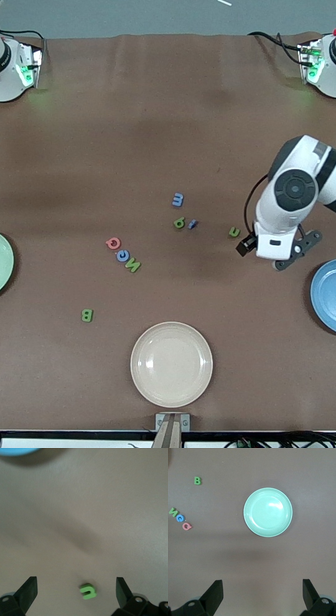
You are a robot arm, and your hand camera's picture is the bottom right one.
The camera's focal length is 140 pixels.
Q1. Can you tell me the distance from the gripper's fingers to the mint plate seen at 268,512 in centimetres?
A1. I'd put it at 42.8 centimeters.

